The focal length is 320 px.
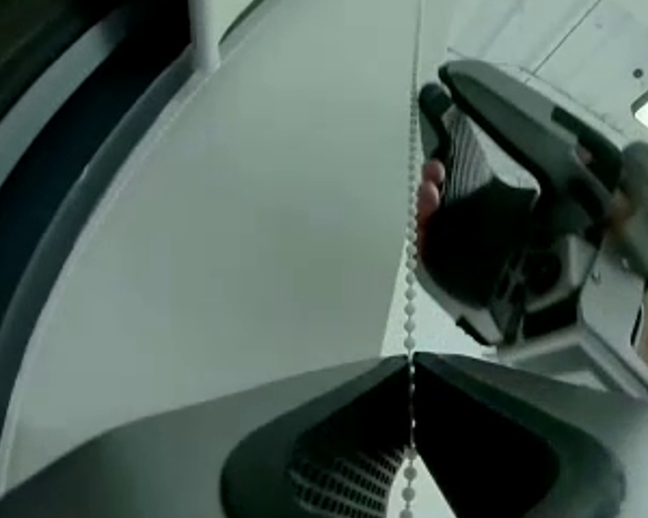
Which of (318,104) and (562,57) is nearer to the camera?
(318,104)

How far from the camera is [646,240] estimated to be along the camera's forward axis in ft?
0.324

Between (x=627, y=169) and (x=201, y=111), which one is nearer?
(x=627, y=169)

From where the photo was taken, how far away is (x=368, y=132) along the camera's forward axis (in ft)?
0.967

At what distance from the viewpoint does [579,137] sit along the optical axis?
0.385ft

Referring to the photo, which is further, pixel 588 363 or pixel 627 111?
pixel 627 111

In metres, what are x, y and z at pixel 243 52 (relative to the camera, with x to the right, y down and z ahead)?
(-0.092, -0.202, 0.294)

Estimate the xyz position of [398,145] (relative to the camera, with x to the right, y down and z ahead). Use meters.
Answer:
(0.069, -0.109, 0.296)

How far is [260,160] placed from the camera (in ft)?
0.877

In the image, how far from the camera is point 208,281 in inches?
9.33

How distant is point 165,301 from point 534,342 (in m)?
0.223

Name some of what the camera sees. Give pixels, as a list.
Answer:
- chain (411, 275)

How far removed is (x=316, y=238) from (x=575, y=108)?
6.812 ft

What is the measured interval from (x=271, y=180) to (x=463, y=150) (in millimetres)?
164

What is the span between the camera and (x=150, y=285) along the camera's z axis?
22.9 cm

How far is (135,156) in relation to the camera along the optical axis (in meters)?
0.245

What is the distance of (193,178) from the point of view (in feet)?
0.829

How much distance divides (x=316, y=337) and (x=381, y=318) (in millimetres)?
50
